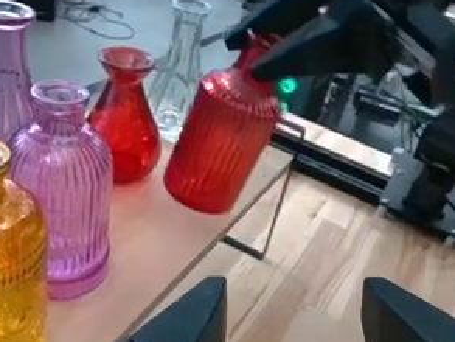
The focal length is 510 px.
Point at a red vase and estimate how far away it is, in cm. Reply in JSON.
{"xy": [123, 122], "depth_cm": 40.6}
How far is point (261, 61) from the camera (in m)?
0.308
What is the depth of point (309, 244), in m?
0.661
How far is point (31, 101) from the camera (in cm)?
25.9
